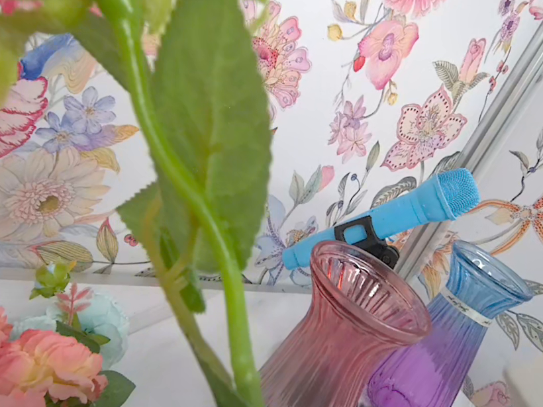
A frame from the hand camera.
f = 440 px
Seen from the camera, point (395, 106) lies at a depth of 670 millimetres.
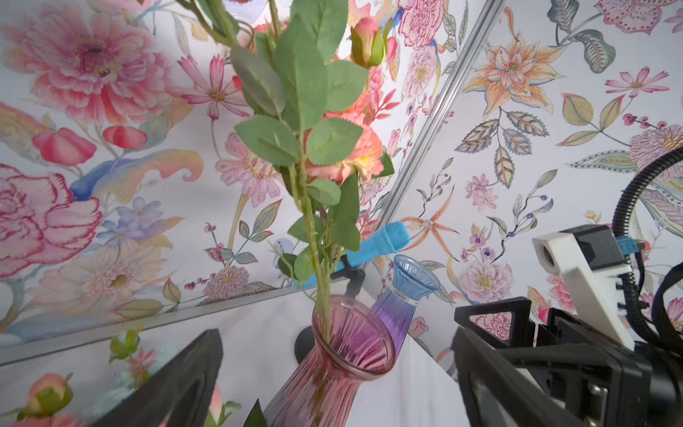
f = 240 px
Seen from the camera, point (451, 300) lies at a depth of 678 millimetres.
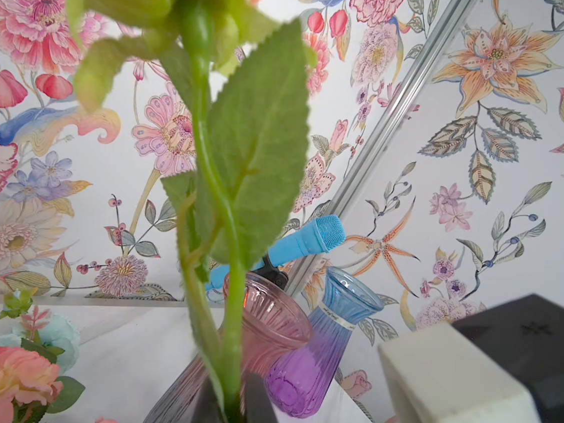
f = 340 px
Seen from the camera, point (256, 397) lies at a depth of 82 millimetres.
